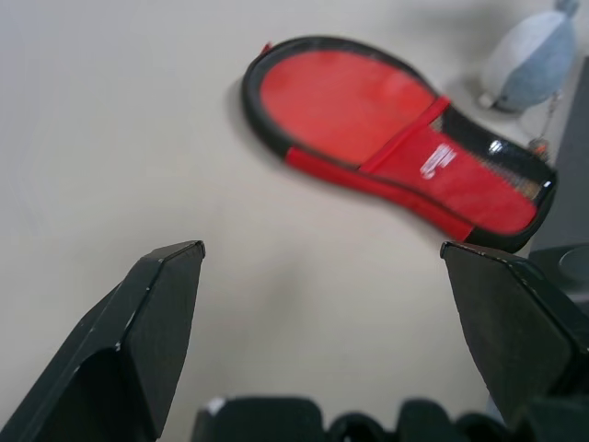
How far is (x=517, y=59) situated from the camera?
12.72 inches

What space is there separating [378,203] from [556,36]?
0.727ft

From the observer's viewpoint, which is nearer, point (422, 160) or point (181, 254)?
point (181, 254)

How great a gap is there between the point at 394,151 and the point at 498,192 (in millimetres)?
85

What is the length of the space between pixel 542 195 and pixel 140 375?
1.033ft

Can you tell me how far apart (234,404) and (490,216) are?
0.880 feet

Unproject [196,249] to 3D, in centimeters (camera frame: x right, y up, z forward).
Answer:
(-2.6, -0.8, 9.8)

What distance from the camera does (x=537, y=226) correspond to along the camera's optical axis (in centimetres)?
26.8

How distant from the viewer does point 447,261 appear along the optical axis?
0.106m

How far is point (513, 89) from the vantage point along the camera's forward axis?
1.092 feet

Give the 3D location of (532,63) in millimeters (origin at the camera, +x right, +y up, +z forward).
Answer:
(210, 139, 319)

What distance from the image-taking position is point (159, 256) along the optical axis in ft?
0.258

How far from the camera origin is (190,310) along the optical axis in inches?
3.52

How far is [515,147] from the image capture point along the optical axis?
30.5 cm

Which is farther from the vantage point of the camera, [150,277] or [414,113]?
[414,113]

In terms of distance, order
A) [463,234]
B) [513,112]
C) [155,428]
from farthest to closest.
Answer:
[513,112]
[463,234]
[155,428]

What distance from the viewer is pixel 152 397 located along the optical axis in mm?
65

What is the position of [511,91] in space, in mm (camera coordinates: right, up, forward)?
(200, 120, 335)

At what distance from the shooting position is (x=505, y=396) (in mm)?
73

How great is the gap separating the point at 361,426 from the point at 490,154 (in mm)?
303

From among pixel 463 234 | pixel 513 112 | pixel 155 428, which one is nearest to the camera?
pixel 155 428

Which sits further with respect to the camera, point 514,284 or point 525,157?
point 525,157

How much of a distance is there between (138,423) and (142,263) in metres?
0.030
